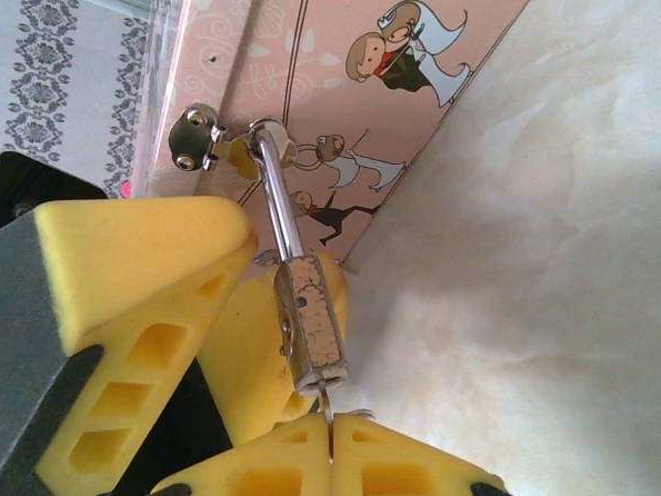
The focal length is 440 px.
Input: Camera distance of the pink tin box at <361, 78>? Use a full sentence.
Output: Measured from the camera, the pink tin box at <361, 78> is 12.4 centimetres away.
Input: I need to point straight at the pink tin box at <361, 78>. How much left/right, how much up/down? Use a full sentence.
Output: The planar move that aligns the end effector with the pink tin box at <361, 78> is 1.0 centimetres right and 6.8 centimetres up.
